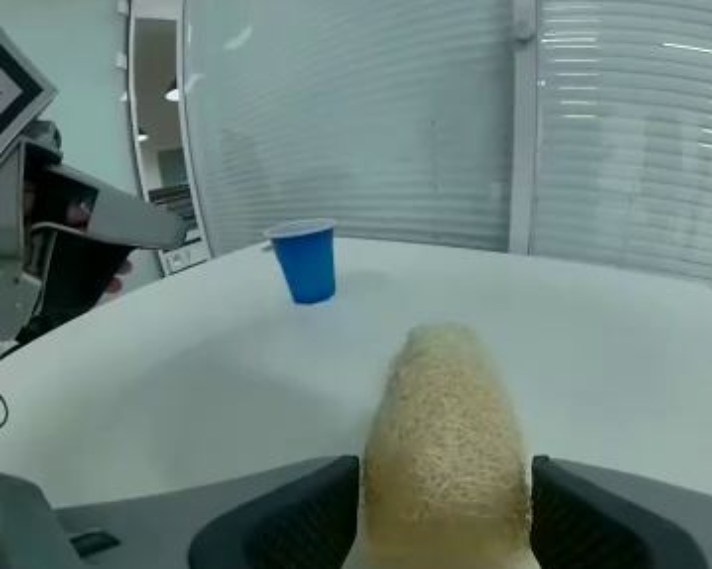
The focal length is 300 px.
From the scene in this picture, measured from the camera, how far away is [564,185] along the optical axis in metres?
0.350

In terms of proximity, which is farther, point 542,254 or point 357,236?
point 357,236

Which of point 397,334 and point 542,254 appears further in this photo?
point 542,254

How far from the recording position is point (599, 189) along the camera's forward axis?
31.8 cm

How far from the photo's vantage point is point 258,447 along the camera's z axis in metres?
0.155

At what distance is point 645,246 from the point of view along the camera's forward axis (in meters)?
0.295

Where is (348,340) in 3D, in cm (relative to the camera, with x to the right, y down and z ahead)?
(-0.7, 4.5, 24.3)

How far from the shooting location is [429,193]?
512mm

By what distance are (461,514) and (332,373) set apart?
0.147 meters

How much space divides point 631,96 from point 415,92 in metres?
0.334

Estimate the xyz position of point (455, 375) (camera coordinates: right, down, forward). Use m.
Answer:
(0.031, 0.029, 0.088)

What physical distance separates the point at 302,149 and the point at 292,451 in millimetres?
649

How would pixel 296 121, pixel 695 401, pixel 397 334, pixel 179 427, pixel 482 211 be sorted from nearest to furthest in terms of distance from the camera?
pixel 695 401 < pixel 179 427 < pixel 397 334 < pixel 482 211 < pixel 296 121

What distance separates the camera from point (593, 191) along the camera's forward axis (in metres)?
0.324

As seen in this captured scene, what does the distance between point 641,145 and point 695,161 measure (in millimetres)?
79

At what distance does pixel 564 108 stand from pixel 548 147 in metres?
0.061

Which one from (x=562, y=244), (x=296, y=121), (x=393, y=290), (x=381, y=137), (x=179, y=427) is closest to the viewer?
(x=179, y=427)

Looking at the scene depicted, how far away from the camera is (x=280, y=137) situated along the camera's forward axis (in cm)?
69.4

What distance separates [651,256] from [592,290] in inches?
7.42

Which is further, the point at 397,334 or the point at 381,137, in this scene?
the point at 381,137

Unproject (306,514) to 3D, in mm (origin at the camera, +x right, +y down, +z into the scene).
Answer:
(-16, 57, 66)

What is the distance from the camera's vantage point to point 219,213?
98.0cm

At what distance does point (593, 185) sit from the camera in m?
0.322
